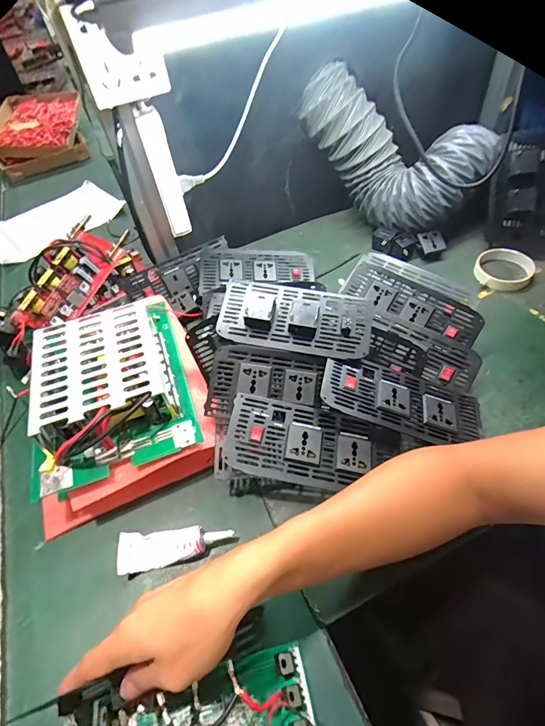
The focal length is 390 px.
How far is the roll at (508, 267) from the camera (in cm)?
62.2
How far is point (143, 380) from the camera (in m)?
0.43
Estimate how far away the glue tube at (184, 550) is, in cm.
40.5
